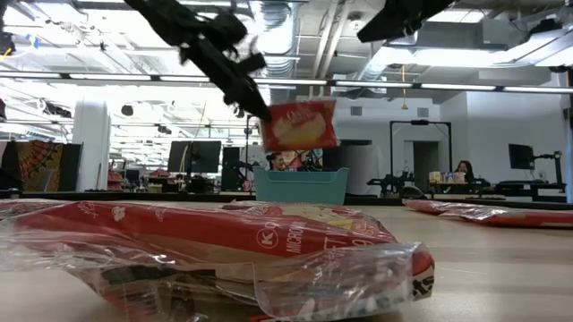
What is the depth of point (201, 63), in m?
0.569
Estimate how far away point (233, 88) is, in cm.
52.1
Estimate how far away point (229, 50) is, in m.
0.611
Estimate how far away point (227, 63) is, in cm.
57.3
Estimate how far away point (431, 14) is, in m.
0.459
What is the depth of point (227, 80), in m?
0.578
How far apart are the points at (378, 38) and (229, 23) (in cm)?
29.8
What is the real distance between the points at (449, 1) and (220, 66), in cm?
40.0
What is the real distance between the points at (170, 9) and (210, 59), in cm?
10.7
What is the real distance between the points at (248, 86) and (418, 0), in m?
0.289
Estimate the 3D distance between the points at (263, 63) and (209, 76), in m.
0.111
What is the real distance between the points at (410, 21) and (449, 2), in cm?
8.3
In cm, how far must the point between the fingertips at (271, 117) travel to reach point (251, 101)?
5.7
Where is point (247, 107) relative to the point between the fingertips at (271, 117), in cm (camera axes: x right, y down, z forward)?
-4.8, -1.6, -2.9
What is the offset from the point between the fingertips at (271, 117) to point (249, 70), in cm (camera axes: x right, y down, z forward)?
-4.2, -8.6, -5.3
